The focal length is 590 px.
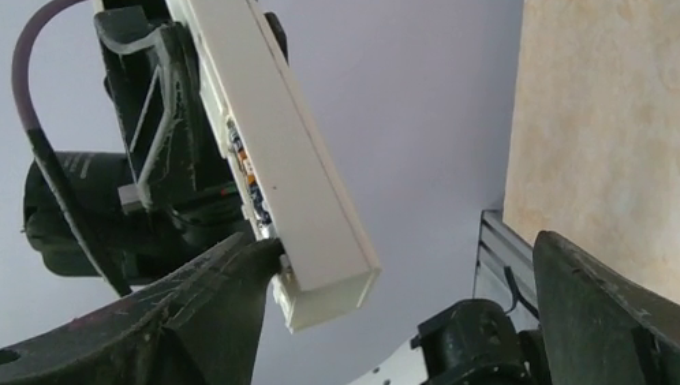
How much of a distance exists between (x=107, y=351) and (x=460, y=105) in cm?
70.0

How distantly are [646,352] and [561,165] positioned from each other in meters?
0.520

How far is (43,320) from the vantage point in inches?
30.05

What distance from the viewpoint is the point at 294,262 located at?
0.494 ft

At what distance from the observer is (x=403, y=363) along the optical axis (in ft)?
1.572

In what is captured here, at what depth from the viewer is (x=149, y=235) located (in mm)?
351

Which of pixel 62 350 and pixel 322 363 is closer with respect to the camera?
pixel 62 350

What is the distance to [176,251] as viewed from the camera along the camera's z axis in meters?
0.364

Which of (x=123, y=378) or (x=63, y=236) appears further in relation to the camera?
(x=63, y=236)

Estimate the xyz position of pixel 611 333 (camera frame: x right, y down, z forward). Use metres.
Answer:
(0.043, 0.022, 0.090)

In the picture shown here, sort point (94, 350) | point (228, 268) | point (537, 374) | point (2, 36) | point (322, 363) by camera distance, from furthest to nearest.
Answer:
1. point (322, 363)
2. point (2, 36)
3. point (537, 374)
4. point (228, 268)
5. point (94, 350)

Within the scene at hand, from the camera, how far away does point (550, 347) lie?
12.8 centimetres

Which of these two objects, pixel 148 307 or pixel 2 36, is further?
pixel 2 36

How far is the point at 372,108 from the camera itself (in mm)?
733

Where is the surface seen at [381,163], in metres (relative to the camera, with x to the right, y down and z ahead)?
(0.055, -0.038, 0.754)

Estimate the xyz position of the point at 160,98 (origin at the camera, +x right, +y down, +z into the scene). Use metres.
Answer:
(-0.065, -0.035, 0.225)

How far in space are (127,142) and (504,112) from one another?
1.910 ft

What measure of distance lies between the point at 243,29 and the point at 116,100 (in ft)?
0.342

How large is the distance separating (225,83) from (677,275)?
0.360 meters

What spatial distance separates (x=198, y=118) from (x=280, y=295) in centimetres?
8.0

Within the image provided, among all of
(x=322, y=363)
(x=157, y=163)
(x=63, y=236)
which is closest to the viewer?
(x=157, y=163)

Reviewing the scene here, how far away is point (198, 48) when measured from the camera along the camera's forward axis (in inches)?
7.29

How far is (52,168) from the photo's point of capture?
320 millimetres
